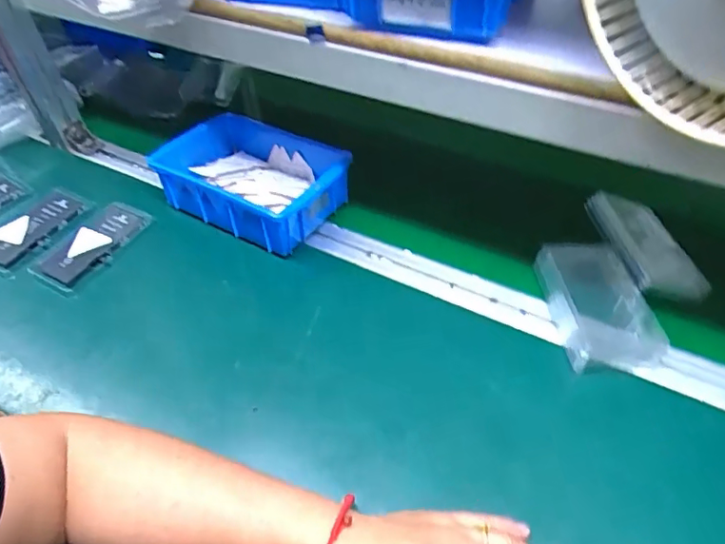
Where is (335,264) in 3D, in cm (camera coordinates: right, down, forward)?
(-2.9, -0.8, 57.3)

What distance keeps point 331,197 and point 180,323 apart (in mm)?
211

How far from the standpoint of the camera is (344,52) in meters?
0.448

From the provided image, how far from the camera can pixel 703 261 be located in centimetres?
61.1

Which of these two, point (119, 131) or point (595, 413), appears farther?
point (119, 131)

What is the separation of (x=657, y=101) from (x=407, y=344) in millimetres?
273

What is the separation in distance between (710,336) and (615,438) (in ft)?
0.590

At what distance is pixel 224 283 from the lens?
573mm

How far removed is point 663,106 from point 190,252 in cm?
47.2

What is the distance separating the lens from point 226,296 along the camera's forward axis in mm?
558

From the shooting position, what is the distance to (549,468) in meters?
0.426

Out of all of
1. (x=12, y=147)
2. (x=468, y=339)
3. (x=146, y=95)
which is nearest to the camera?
(x=468, y=339)

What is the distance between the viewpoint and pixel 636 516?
400 mm

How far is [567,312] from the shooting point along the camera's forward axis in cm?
51.3

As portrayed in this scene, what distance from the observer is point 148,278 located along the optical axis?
22.59 inches

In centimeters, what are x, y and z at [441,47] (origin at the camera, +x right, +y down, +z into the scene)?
(5.9, -16.7, 39.7)

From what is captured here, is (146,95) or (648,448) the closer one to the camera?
(648,448)

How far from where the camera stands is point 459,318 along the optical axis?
517mm

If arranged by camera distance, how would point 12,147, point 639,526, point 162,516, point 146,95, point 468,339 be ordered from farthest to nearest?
point 146,95
point 12,147
point 468,339
point 639,526
point 162,516

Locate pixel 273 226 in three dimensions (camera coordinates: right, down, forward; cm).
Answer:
(-9.1, -4.6, 54.6)

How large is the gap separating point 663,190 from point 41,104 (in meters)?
0.787

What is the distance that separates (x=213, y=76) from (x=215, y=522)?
2.063ft

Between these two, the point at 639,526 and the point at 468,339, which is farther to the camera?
the point at 468,339
